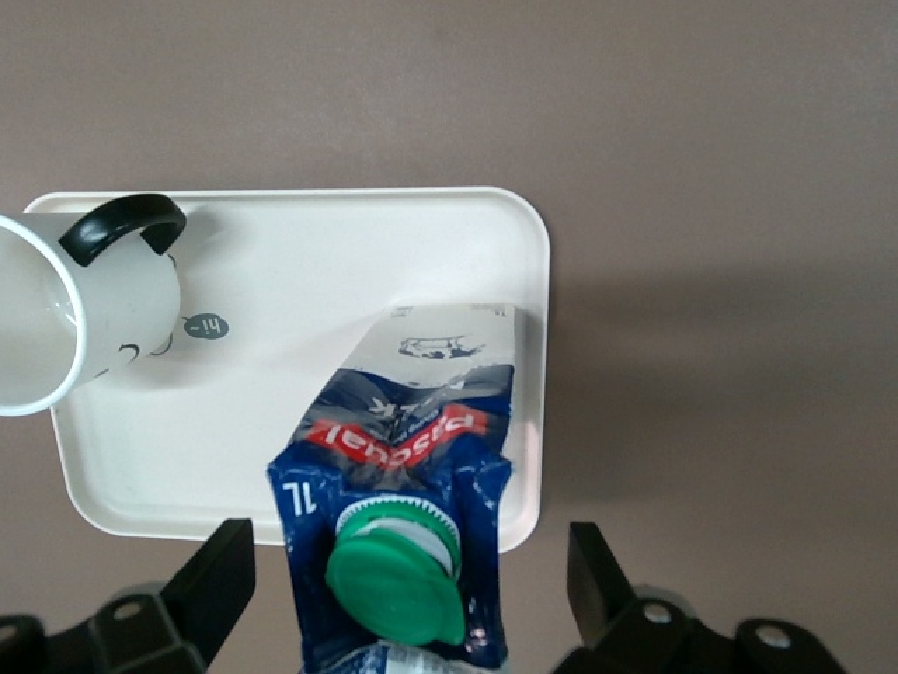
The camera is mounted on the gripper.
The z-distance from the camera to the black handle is 263 mm.
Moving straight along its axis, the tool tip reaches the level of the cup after 96 mm.
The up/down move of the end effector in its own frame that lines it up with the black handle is 108 mm up.
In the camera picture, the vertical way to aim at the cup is up.
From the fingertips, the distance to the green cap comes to 47 mm.
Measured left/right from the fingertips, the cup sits 157 mm left.
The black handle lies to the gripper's left.
